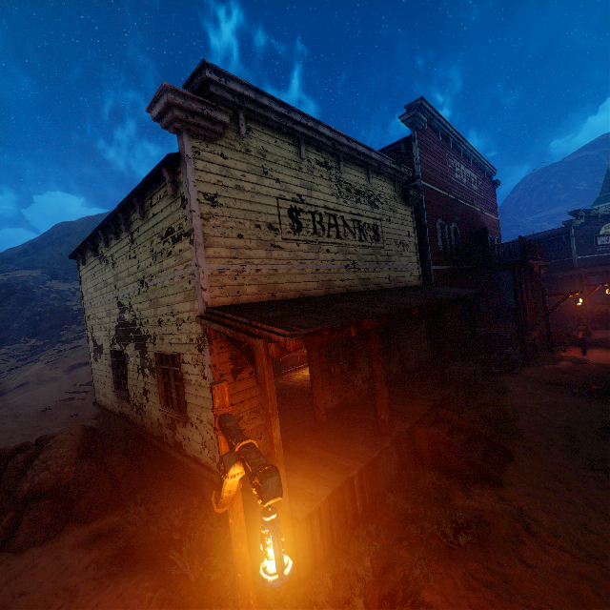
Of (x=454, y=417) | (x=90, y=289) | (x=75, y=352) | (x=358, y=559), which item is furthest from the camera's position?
(x=75, y=352)

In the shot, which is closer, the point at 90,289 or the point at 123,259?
the point at 123,259

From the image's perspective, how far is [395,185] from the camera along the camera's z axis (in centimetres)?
1186

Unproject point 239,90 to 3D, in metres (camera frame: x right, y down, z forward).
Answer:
(-1.37, -4.51, 6.40)

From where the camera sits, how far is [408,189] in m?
12.1

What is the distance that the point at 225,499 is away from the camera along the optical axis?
9.43 ft

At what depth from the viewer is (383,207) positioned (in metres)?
11.1

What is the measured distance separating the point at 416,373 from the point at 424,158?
10289 mm

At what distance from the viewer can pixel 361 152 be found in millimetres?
9828

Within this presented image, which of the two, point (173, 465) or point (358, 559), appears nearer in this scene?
point (358, 559)

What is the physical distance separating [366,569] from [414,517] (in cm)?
164

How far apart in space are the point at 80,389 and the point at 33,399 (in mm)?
1963

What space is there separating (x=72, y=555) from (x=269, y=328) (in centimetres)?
583

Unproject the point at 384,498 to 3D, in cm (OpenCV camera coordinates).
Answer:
(162, 392, 619)

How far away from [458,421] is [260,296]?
5.82m

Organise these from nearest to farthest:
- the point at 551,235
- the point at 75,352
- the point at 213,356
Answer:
the point at 213,356, the point at 75,352, the point at 551,235

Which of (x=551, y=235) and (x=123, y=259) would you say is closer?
(x=123, y=259)

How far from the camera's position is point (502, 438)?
790 cm

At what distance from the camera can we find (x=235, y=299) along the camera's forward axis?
6.29 meters

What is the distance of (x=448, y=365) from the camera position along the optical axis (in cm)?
956

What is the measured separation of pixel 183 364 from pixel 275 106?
628 centimetres

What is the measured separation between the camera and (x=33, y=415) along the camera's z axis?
47.7 feet

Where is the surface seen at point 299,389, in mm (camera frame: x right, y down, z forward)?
(-188, 3027, 10945)
